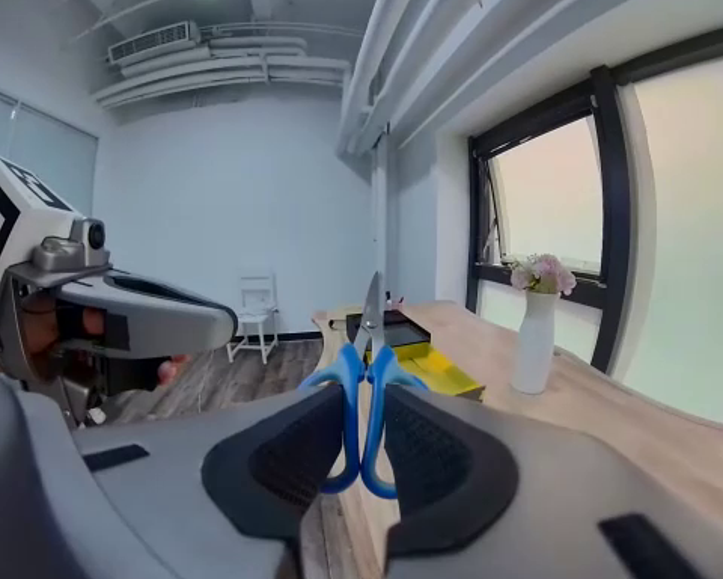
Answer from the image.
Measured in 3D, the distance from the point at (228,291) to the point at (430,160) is 7.3 feet.
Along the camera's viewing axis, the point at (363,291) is 8.0 feet out.
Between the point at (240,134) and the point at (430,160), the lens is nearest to the point at (430,160).
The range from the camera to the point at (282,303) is 7.7 feet.
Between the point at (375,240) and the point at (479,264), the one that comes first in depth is the point at (479,264).
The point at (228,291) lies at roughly 7.2 feet from the camera.
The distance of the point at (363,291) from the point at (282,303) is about 2.9 feet.
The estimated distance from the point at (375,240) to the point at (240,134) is 5.9 feet.
